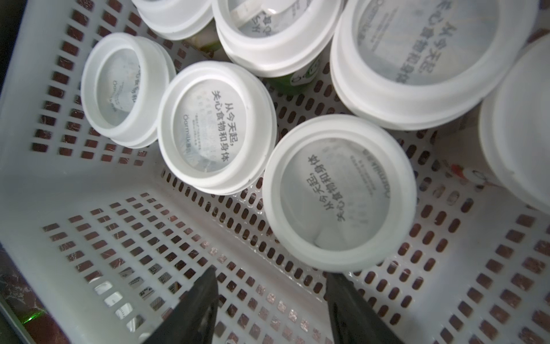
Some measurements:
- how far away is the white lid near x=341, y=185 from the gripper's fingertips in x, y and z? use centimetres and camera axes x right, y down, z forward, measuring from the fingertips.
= (3.3, -4.3, -0.2)
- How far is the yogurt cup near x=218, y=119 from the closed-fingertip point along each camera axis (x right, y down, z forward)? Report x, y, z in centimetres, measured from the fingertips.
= (-3.1, -7.7, 1.8)
